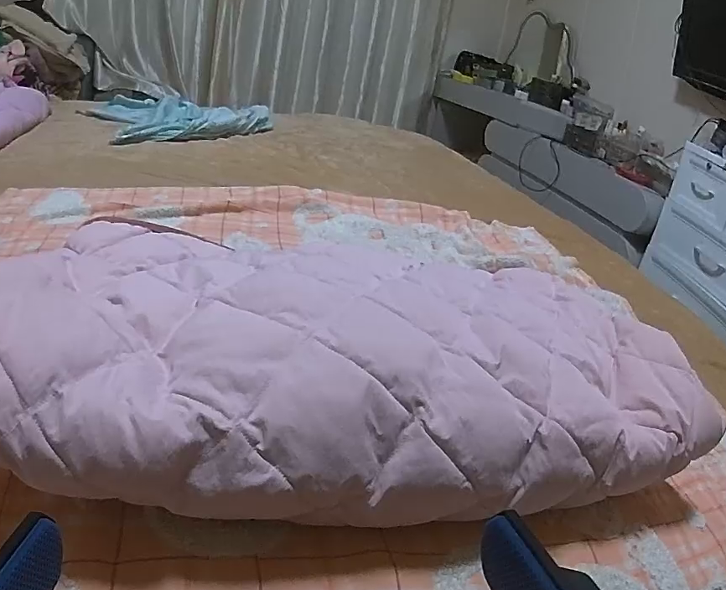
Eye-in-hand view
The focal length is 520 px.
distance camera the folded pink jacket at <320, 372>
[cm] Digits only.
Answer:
27.0
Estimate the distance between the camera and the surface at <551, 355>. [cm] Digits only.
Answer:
37.0
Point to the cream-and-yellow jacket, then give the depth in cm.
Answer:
not in the image
